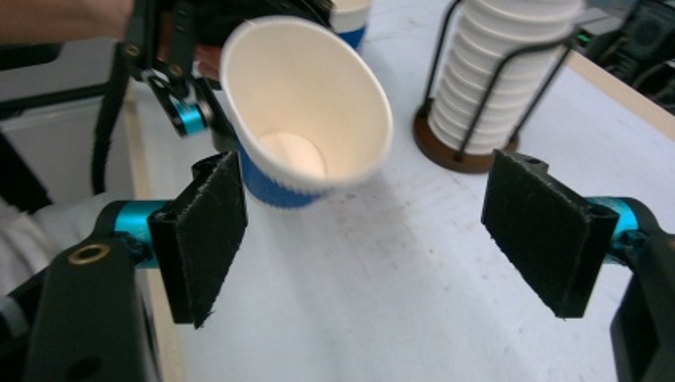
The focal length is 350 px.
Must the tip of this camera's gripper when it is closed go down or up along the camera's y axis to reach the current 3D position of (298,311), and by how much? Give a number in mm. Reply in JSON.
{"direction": "down", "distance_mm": 81}

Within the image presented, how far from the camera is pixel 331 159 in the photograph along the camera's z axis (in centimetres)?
18.5

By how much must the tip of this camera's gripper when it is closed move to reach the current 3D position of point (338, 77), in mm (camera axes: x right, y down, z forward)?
(-8, -64, 64)

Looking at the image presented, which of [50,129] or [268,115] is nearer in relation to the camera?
[268,115]

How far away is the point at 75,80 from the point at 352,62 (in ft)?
5.48

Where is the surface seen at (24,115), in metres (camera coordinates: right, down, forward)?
(-1.165, -0.279, 1.281)

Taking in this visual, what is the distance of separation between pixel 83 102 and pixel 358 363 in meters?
1.55

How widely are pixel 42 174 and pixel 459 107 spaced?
1349mm

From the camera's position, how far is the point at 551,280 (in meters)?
0.08

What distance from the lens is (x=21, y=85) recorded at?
54.08 inches

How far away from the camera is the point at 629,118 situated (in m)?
0.38

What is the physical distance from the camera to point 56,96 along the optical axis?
1.32 metres

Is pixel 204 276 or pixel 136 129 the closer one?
pixel 204 276

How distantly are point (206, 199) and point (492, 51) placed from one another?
0.798 feet

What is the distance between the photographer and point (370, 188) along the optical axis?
317 millimetres

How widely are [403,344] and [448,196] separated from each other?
137mm

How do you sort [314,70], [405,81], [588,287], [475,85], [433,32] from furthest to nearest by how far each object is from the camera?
[433,32]
[405,81]
[475,85]
[314,70]
[588,287]

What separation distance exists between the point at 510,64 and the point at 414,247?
0.509ft

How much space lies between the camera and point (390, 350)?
0.773 ft

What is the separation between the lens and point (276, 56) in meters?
0.17

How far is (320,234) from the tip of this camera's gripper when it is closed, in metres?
0.18

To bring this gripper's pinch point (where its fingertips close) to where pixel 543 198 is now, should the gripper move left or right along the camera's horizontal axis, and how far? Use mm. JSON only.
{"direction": "right", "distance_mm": 41}

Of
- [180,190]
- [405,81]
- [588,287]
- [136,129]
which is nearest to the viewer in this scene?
[588,287]

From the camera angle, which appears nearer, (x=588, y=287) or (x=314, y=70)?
(x=588, y=287)

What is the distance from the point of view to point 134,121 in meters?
0.36

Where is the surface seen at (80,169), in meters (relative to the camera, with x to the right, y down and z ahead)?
(-0.846, -0.068, 1.131)

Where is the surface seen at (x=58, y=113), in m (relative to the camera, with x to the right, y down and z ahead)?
(-1.047, -0.287, 1.287)
